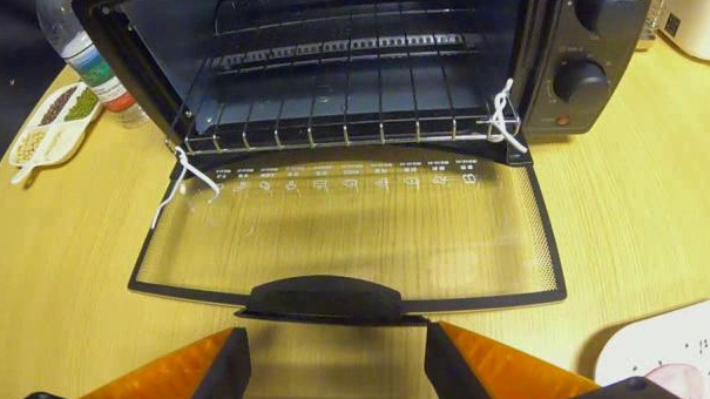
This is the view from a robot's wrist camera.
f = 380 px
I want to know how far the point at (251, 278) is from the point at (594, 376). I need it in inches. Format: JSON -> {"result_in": 9.6}
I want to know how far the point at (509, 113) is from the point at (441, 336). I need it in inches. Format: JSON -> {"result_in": 6.5}
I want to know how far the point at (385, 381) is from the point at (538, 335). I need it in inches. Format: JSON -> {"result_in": 4.0}
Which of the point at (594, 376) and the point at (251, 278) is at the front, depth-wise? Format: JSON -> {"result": "point at (594, 376)"}
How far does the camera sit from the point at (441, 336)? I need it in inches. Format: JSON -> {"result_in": 5.3}
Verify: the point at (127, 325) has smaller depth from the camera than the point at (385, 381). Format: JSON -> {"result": false}
